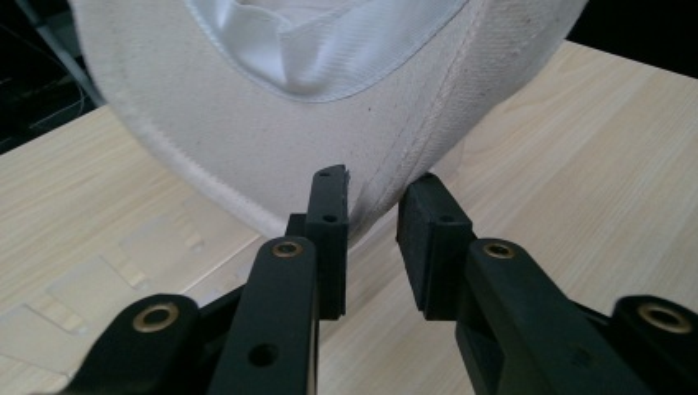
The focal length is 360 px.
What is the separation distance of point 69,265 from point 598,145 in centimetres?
43.1

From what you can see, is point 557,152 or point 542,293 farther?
point 557,152

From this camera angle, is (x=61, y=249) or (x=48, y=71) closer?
(x=61, y=249)

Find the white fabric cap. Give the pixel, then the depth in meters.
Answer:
[272,124], 0.180 meters

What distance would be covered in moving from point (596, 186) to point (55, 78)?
158.8 centimetres

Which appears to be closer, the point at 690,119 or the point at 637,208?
the point at 637,208

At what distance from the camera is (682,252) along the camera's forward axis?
22.8 centimetres

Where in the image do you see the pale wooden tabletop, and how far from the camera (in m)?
[593, 155], 0.287 m

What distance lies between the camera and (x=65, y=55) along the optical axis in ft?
3.88

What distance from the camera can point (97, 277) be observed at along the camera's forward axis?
0.19 metres

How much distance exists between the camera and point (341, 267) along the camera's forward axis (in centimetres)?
8.4

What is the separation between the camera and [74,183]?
1.077 feet

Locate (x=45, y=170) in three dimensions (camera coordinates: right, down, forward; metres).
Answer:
(-0.295, -0.026, 0.345)

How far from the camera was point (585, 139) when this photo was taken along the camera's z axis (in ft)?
0.98

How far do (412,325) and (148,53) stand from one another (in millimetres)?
210

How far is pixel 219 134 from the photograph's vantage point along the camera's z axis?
0.602ft

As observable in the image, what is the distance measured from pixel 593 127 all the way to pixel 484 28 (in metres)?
0.29

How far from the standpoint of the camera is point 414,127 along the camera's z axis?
98 mm

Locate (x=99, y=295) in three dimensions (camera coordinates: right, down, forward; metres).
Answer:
(-0.141, 0.056, 0.201)
